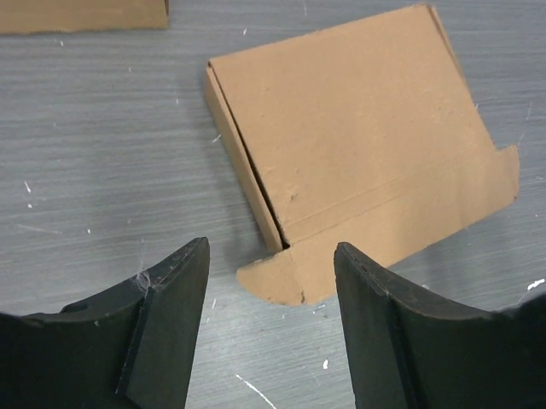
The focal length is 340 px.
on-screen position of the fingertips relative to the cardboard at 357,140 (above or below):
below
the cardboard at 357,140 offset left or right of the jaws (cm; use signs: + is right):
8
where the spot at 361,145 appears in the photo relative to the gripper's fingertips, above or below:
above
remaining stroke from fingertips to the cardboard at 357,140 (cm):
17
